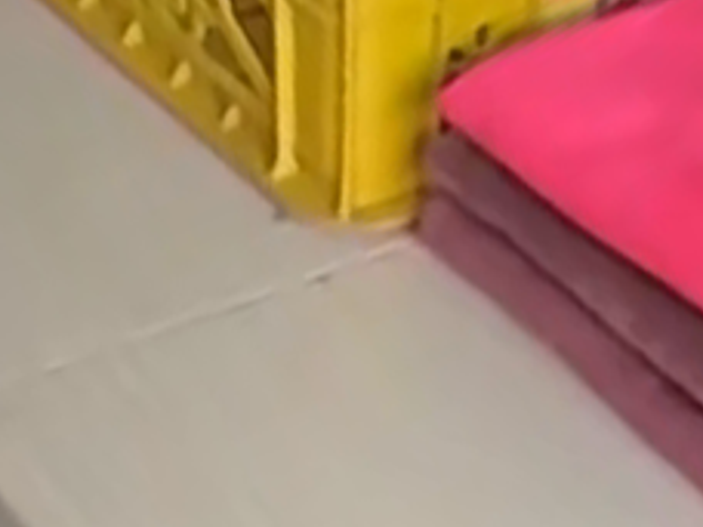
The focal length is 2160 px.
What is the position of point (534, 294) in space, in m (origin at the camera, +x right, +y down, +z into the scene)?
(0.059, 0.010, 0.689)

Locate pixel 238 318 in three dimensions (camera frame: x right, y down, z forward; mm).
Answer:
(-39, 19, 750)

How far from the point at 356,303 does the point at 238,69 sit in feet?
0.445

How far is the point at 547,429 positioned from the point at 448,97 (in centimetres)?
11.8

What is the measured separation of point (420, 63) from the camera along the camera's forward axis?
746mm

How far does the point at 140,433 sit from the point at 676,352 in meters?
0.187

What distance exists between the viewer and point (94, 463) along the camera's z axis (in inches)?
27.41

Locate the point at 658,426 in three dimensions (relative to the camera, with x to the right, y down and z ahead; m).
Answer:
(0.092, 0.049, 0.646)

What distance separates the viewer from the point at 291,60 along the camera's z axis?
0.757 m

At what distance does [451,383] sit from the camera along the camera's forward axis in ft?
2.283

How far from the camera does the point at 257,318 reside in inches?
29.69

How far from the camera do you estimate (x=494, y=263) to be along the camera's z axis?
70.9 cm

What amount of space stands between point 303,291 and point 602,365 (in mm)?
133

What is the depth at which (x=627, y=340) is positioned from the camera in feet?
2.122

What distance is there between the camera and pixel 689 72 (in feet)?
2.273

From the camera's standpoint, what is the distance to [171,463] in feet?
2.305

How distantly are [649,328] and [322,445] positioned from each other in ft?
0.395
